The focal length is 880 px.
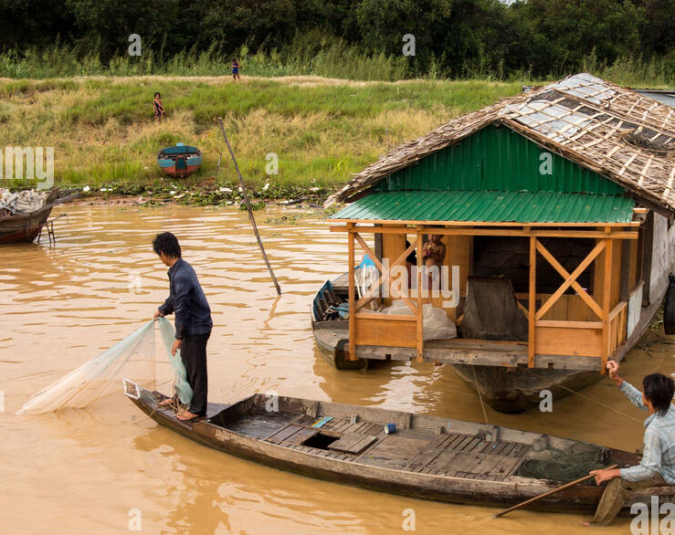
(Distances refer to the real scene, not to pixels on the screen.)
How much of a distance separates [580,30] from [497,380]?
34015 millimetres

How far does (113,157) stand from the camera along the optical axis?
2776 centimetres

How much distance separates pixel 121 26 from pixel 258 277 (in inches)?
1038

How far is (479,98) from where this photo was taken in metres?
29.1

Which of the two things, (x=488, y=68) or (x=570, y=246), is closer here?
(x=570, y=246)

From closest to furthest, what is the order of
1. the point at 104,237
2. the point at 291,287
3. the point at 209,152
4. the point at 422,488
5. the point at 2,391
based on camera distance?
the point at 422,488
the point at 2,391
the point at 291,287
the point at 104,237
the point at 209,152

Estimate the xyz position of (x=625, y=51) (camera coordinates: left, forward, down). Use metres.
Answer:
(-12.60, 38.12, -9.45)

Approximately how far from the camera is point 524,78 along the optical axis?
34.6m

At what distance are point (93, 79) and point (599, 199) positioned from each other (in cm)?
2785

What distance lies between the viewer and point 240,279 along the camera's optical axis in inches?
632

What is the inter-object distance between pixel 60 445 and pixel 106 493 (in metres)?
1.35

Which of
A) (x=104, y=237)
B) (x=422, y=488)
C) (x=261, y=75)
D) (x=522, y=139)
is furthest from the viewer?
(x=261, y=75)

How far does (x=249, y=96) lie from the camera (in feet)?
100

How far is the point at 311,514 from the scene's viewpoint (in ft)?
24.0

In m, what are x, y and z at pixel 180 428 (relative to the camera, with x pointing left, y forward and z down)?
(1.55, 8.75, 1.60)

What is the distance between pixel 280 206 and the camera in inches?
939

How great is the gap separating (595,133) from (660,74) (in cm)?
2665

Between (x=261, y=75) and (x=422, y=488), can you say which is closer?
(x=422, y=488)

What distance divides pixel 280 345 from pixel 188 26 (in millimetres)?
30211

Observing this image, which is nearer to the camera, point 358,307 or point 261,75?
point 358,307

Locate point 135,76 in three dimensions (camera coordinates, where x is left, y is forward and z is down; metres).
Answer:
(7.53, 34.24, -7.15)

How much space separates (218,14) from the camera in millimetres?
38672

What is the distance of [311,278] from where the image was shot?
52.7 feet
